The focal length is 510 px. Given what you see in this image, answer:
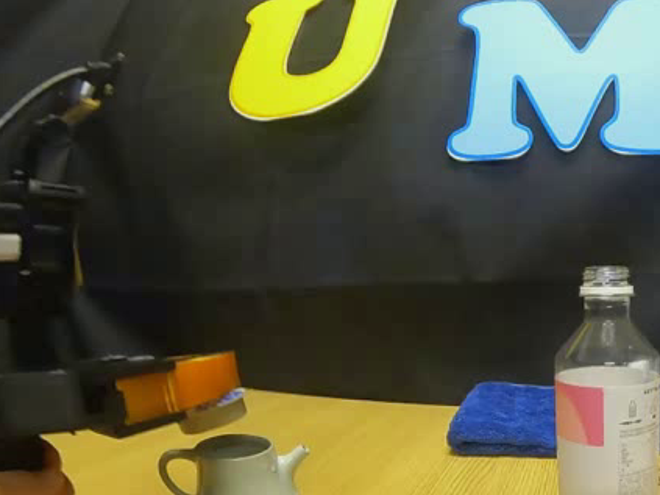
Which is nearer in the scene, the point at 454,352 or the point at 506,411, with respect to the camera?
the point at 506,411

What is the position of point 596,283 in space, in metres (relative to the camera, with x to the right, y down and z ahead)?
(0.135, 0.020, 0.224)

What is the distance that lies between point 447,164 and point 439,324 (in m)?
0.242

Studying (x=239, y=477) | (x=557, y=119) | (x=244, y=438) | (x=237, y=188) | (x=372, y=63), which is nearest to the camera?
(x=239, y=477)

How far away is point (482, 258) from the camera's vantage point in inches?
24.29

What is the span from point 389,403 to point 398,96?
495mm

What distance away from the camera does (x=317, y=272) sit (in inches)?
28.53

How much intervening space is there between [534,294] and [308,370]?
36.5 centimetres

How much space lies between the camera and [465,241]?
629 mm

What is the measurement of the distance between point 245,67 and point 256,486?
2.420 ft

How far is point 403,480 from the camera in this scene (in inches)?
15.36

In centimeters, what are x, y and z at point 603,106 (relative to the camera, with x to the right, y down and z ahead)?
(34.4, -22.8, 57.1)

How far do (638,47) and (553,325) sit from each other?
1.564ft

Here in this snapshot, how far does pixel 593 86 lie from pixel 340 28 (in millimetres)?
424

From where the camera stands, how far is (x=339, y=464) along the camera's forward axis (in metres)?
0.447

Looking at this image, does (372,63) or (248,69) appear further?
(248,69)

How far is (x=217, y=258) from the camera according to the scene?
0.815 m

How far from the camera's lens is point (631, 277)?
1.739 feet

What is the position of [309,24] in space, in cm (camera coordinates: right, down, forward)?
(-8.4, -42.2, 79.4)

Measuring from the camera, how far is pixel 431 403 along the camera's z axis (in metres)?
0.647

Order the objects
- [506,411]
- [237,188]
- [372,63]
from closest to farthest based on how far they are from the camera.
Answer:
1. [506,411]
2. [372,63]
3. [237,188]

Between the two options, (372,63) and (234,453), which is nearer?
(234,453)

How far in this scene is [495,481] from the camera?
359 millimetres
